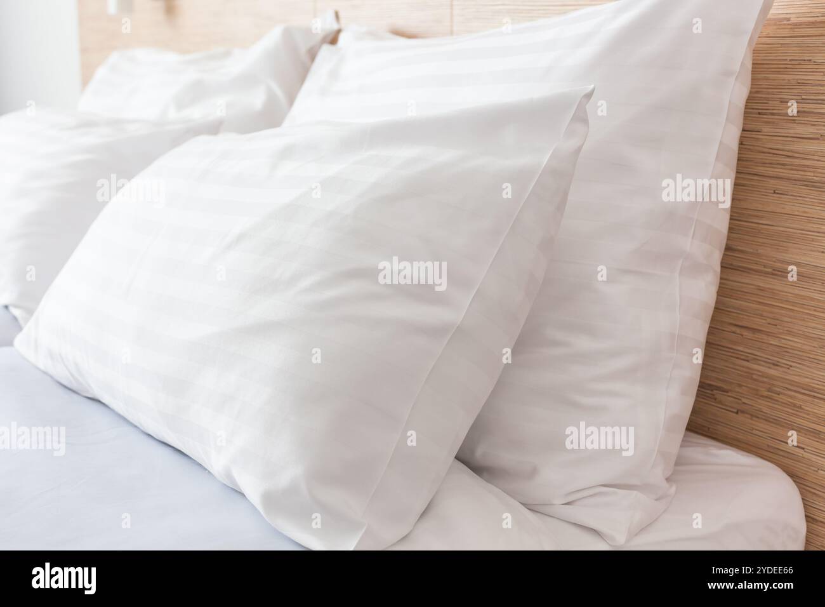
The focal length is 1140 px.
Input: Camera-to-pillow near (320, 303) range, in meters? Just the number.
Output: 1.22
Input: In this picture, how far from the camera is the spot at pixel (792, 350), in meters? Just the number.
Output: 1.44
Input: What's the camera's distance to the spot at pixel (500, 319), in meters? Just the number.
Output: 1.27
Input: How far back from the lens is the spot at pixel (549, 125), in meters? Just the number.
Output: 1.28
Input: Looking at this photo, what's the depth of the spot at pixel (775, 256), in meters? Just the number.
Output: 1.46
